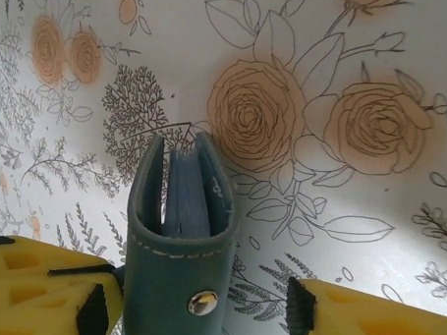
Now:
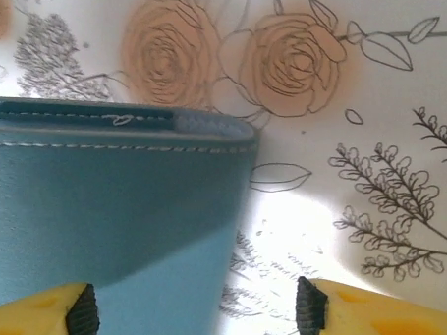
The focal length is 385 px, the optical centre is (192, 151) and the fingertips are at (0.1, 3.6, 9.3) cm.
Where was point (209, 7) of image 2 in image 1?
[297, 71]
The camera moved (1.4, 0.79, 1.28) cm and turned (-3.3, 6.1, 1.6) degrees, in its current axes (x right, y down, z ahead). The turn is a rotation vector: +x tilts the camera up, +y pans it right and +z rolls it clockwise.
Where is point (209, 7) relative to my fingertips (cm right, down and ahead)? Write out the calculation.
Match in image 1: (297, 71)
Lens distortion: small
With the camera's turn undone = (297, 71) rotated by (3.3, -6.1, -1.6) degrees = (253, 47)
Parallax in x = 253 - 209 = 44 px
Pixels from centre = 253 - 192 = 61 px
Depth = (focal length · move right - pixels from centre · move ahead) / parallax = (385 · 1.4 - 61 · 1.28) / 44 = (539 - 78.08) / 44 = 460.92 / 44 = 10.5 cm
Right of the camera = (x - centre x) · depth / focal length = (209 - 192) · 10.5 / 385 = 0.5 cm
Down from the camera = (y - centre y) · depth / focal length = (7 - 151) · 10.5 / 385 = -3.9 cm
Offset = (right, down, depth) - fingertips = (0.5, -3.9, 10.5) - (0.1, 3.6, 9.3) = (0.4, -7.5, 1.2) cm
Between the fingers? no
